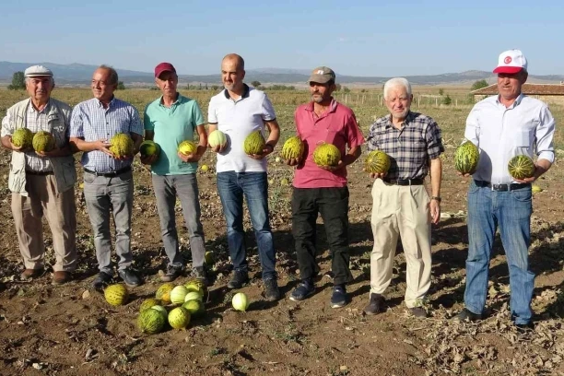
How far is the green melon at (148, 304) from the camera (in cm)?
652.7
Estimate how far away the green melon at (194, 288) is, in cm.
690.4
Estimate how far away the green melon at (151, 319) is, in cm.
607.4
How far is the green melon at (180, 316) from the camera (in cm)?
614.8
